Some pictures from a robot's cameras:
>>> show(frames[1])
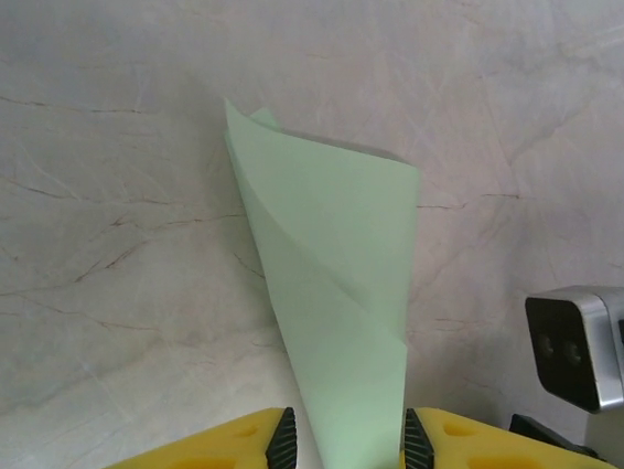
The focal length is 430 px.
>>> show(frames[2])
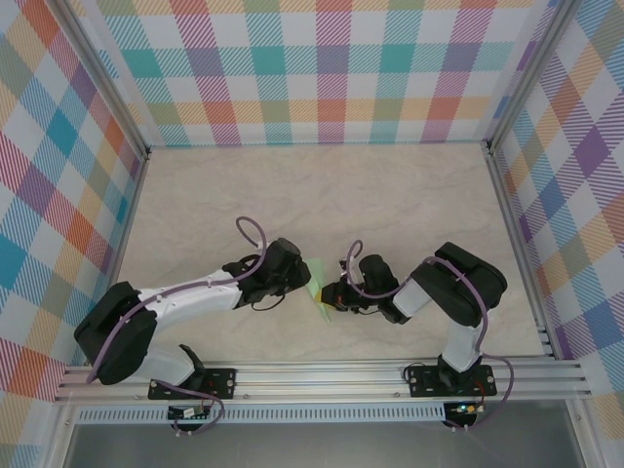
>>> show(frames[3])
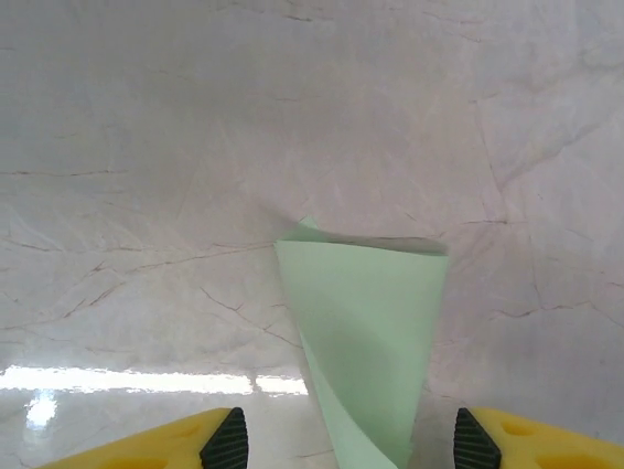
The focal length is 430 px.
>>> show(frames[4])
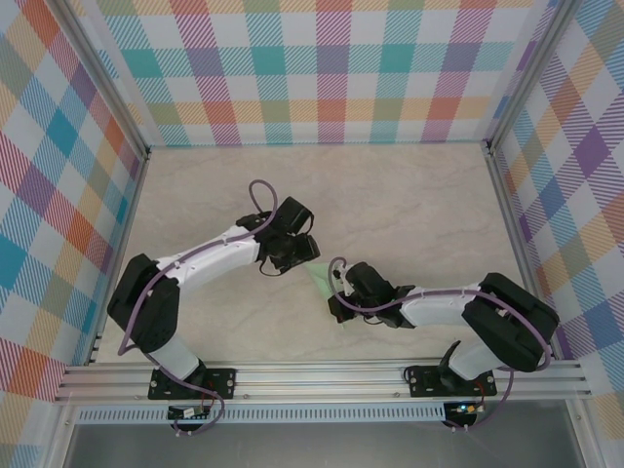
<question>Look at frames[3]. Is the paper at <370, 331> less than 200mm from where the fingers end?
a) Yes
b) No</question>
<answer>a</answer>
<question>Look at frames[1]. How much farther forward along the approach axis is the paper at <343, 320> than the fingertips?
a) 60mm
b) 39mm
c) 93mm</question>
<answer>a</answer>
